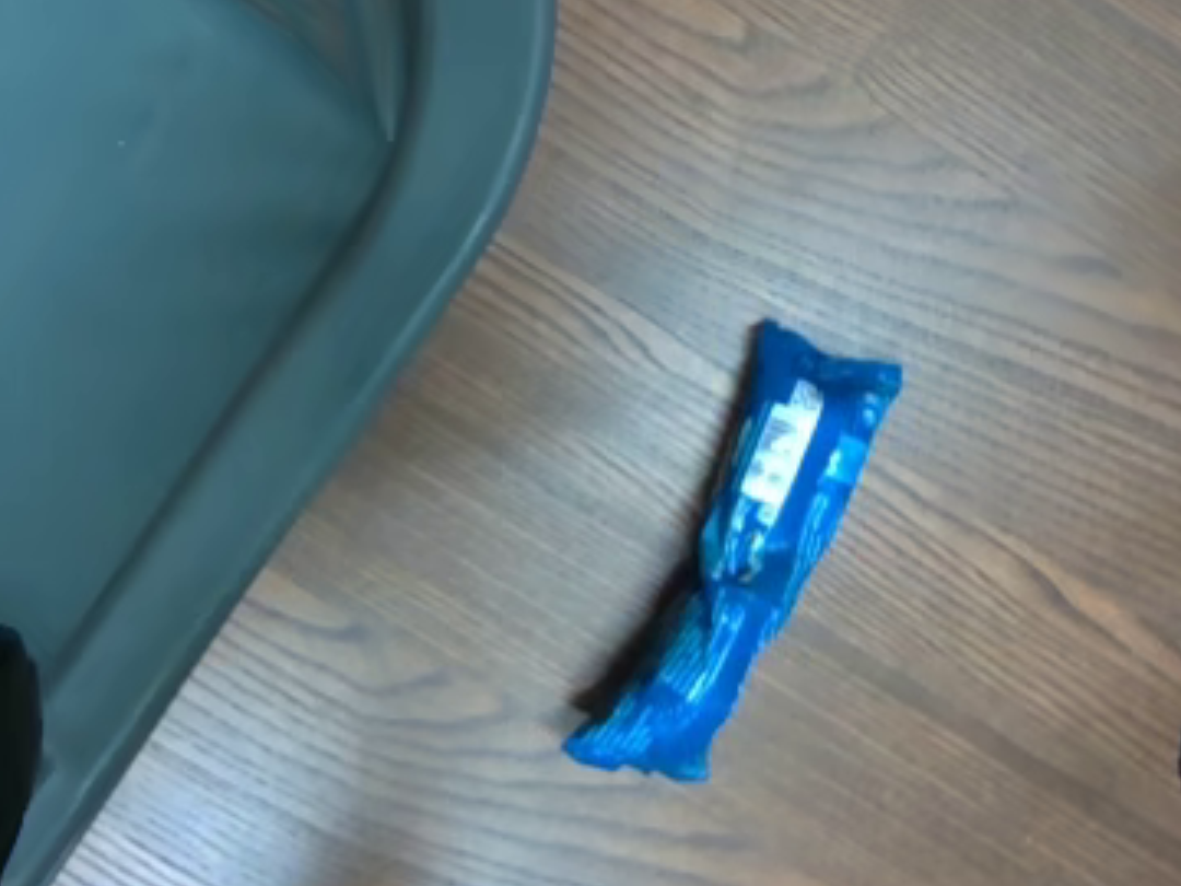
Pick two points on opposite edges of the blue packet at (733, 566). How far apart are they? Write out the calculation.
Actual size ≈ 17.8 cm
Opposite edges: (640, 768), (829, 360)
Size in pixels = sqrt((829 - 640)^2 + (768 - 360)^2) = 450 px
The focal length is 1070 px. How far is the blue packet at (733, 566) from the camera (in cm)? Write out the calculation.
Distance from the camera = focal length * actual size / size in pixels = 1070 * 17.8 / 450 = 42.3 cm
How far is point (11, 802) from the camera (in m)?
0.088
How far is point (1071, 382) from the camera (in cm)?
44.4
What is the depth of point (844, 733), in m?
0.441
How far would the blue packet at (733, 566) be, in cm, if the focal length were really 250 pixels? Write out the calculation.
Distance from the camera = focal length * actual size / size in pixels = 250 * 17.8 / 450 = 9.9 cm
